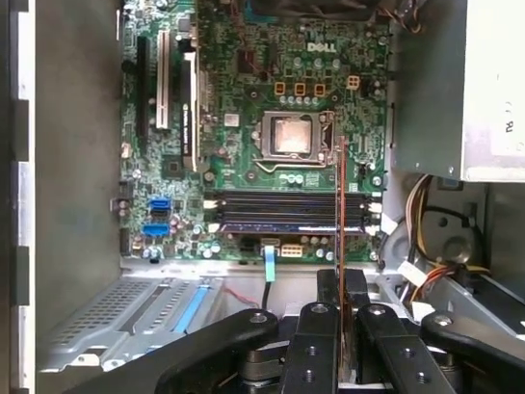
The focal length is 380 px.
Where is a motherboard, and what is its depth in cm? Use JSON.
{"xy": [243, 100], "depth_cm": 35.3}
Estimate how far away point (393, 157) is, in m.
0.366
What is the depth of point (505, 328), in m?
0.236
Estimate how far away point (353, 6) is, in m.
0.279
